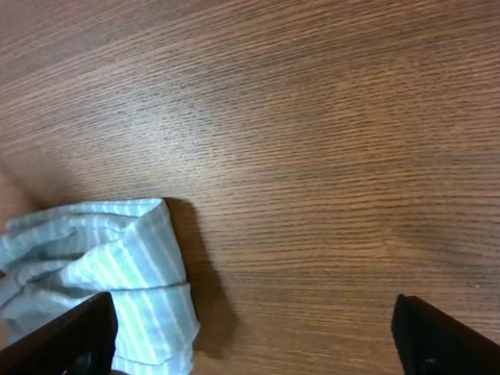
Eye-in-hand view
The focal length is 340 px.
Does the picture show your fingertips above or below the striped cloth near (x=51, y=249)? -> below
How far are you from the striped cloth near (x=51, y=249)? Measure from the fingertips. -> ~20.0 cm
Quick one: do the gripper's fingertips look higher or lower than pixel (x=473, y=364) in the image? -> higher
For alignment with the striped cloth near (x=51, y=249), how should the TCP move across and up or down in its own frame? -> left 14.6 cm, down 6.5 cm
